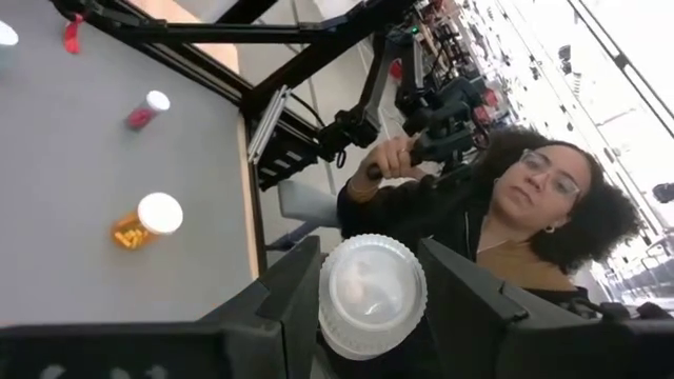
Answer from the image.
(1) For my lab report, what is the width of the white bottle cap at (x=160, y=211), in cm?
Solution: 4.3 cm.
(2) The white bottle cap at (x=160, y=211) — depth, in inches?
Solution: 13.5 in.
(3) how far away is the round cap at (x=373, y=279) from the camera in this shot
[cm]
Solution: 10.1 cm.
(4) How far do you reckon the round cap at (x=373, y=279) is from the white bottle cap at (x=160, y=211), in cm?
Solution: 30.9 cm.
